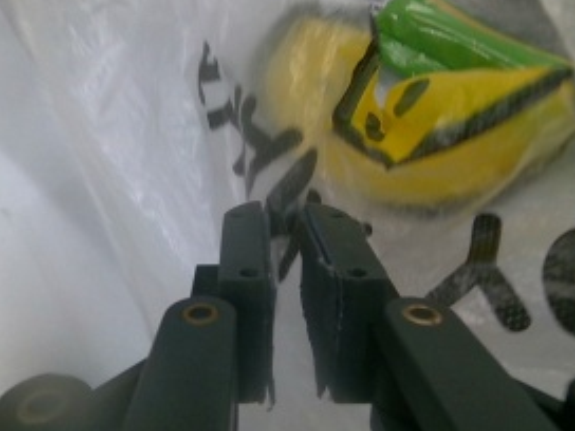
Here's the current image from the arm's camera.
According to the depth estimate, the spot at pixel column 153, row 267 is 14.8 cm from the camera.
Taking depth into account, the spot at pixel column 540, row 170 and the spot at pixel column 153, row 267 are 12.2 cm apart.
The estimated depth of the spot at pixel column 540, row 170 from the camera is 14.2 cm.
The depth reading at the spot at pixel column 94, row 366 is 13.7 cm.
